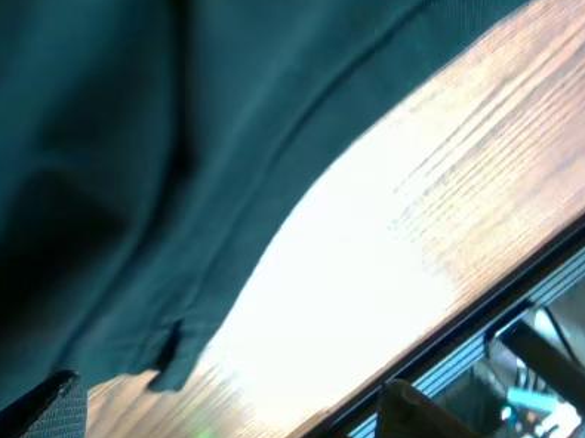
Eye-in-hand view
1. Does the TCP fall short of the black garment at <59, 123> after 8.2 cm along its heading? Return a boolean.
False
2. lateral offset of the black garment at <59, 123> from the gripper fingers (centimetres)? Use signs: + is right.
-4.5
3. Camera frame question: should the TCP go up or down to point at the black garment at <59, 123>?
up
